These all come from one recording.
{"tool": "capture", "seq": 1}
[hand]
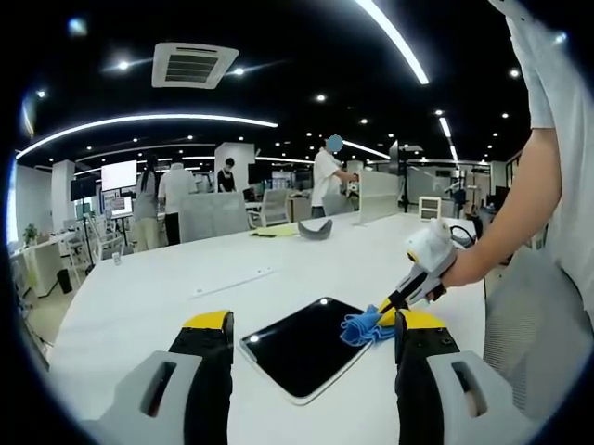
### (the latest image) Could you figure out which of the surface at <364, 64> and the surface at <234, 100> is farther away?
The surface at <234, 100>.

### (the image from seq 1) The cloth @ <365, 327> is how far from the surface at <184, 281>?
0.51 m.

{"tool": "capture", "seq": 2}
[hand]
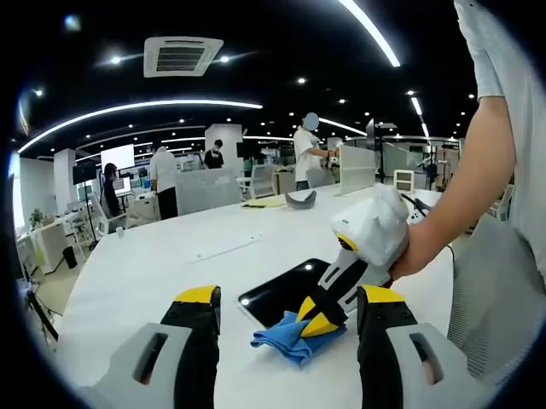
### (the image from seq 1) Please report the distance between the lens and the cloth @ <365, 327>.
0.29 m.

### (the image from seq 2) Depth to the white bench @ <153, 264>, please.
0.43 m.

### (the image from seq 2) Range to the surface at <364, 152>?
1.47 m.

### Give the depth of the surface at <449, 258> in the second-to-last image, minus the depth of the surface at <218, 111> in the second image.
-4.52 m.

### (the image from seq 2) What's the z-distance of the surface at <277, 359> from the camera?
0.19 m.

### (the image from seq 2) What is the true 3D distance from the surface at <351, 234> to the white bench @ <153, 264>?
0.55 m.

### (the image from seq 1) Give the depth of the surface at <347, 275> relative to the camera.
0.55 m.

